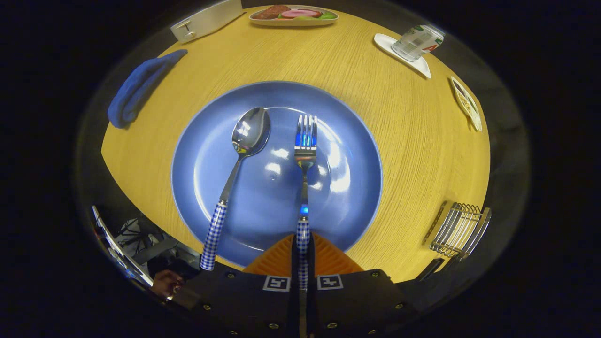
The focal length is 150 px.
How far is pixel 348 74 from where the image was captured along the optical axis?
15.4cm

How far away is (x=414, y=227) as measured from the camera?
0.169 meters

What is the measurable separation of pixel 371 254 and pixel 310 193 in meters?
0.129

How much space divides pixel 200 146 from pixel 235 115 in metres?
0.049

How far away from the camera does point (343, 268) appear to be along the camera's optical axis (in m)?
0.079

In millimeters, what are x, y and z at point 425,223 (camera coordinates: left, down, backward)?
(-187, 86, -172)

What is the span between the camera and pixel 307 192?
0.135 meters

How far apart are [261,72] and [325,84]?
81mm

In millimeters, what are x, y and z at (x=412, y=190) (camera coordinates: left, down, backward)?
(-142, 24, -166)

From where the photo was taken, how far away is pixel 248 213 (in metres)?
0.138

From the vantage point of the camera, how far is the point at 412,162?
0.541 feet

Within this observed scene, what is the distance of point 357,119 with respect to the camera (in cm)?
13.0

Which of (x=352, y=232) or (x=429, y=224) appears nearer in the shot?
(x=352, y=232)

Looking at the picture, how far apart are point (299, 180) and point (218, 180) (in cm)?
8.0

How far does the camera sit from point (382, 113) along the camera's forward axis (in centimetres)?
15.9

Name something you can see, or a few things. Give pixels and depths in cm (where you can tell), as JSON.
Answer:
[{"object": "white box", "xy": [204, 19]}, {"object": "spoon", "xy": [235, 169], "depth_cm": 13.1}, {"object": "white coaster", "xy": [421, 65]}, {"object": "blue plate", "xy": [347, 188], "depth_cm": 14.7}, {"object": "small card", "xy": [466, 103]}, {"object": "folded blue cloth", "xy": [138, 87]}]

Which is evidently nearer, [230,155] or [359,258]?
[230,155]
